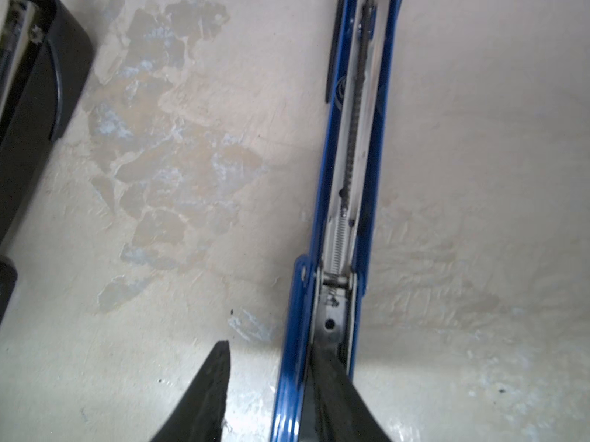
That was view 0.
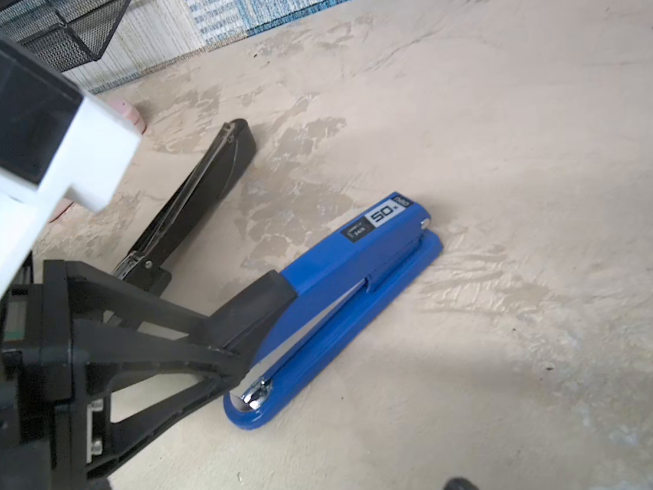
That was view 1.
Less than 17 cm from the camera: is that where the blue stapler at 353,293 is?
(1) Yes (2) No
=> 2
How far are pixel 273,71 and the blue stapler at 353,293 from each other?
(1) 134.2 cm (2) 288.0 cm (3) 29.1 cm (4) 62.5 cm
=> 3
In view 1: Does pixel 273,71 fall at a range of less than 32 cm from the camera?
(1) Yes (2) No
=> 2
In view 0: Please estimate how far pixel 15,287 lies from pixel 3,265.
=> 1.3 cm
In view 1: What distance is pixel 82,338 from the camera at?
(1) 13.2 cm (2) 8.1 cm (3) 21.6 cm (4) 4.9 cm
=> 1
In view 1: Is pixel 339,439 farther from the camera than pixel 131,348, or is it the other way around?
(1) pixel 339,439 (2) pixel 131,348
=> 1
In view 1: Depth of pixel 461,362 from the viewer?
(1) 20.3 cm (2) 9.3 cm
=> 1
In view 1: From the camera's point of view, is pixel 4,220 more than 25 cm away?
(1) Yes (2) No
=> 2
